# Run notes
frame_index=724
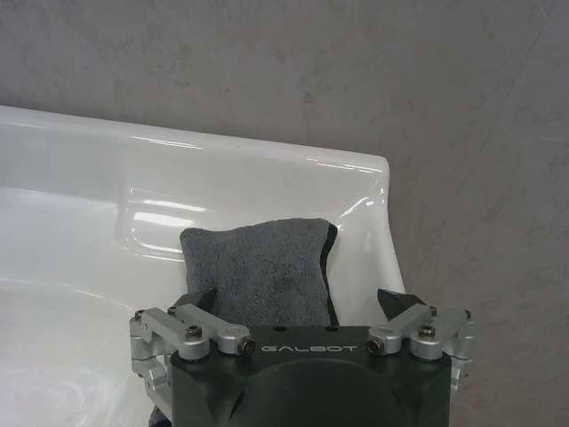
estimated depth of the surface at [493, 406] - 59.1 cm
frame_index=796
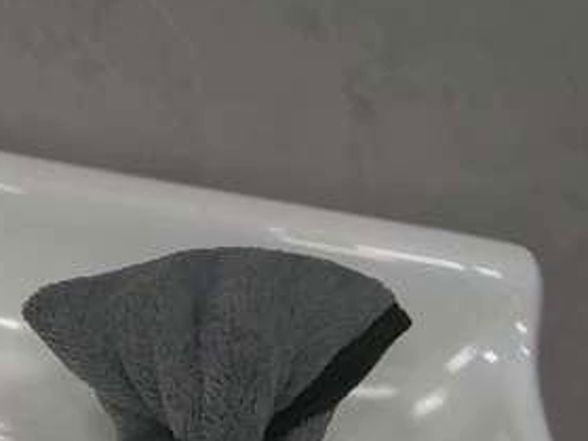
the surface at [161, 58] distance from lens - 29.7 cm
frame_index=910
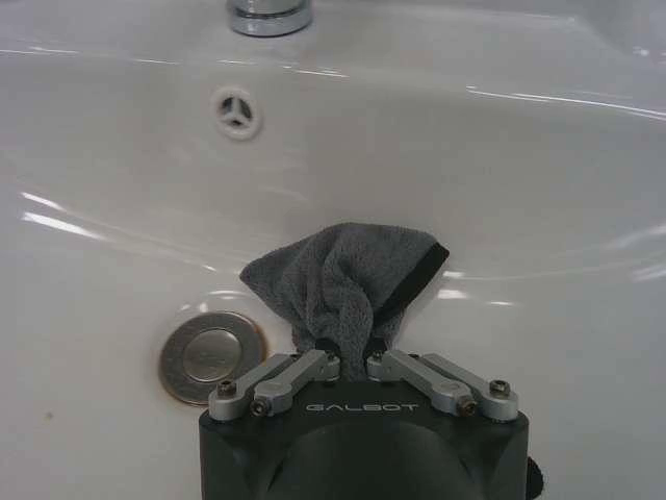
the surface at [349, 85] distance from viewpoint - 21.4 cm
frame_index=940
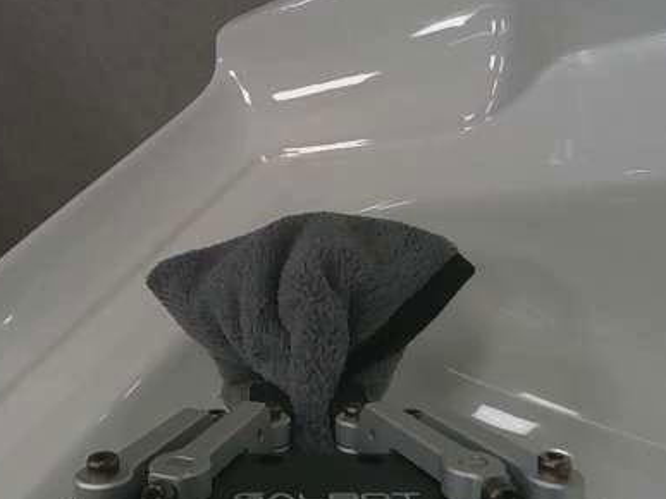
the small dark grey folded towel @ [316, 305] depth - 19.4 cm
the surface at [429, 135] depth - 32.3 cm
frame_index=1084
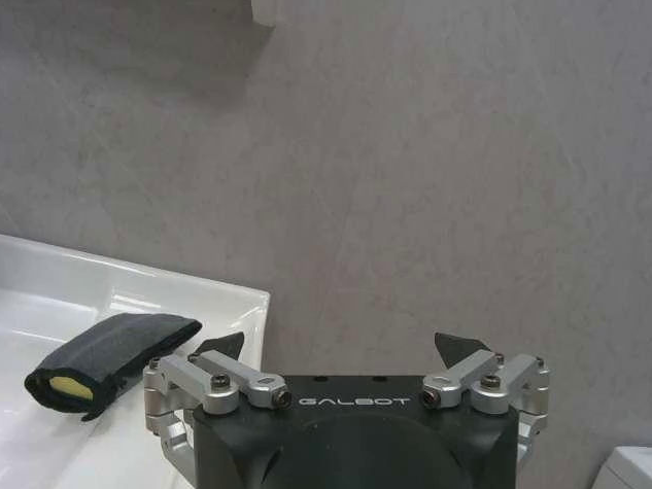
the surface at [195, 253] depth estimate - 59.0 cm
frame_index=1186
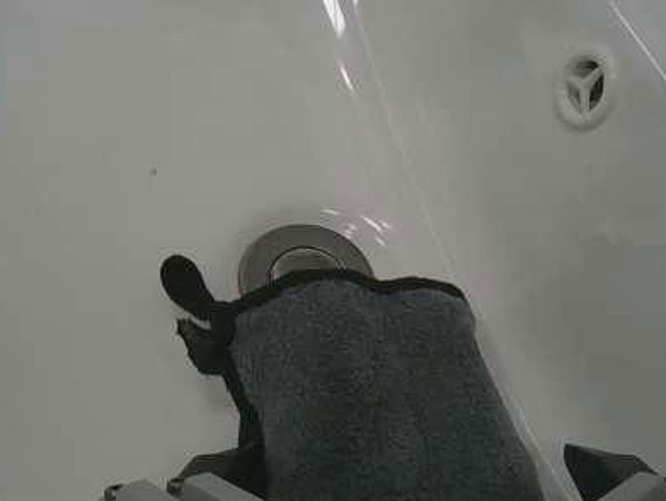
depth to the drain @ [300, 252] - 29.8 cm
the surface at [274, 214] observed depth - 30.8 cm
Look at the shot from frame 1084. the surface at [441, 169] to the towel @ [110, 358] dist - 50.2 cm
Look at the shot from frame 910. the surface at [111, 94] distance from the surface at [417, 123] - 18.5 cm
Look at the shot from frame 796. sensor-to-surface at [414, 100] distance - 30.9 cm
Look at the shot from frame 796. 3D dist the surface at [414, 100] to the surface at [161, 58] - 9.3 cm
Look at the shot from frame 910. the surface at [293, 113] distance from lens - 22.7 cm
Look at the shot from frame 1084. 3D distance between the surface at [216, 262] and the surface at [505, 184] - 46.2 cm
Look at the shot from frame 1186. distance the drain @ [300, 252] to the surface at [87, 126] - 11.2 cm
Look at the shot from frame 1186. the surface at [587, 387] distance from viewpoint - 22.2 cm
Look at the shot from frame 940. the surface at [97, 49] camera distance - 57.7 cm
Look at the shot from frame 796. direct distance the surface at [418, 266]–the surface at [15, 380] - 15.4 cm
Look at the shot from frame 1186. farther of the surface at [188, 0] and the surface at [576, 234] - the surface at [188, 0]
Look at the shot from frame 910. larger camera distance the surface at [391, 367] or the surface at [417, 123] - the surface at [417, 123]
